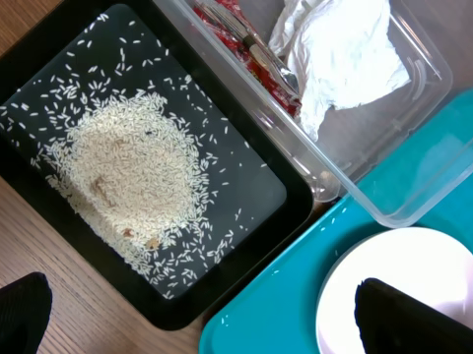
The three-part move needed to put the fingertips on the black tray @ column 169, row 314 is 0.034 meters to the left, 0.184 meters down and 0.150 meters forward.
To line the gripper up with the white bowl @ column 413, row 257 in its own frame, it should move 0.220 meters to the right and 0.150 meters down.
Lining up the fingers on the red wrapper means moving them 0.073 meters to the right and 0.009 meters up.
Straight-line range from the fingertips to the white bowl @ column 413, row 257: 0.330 meters.
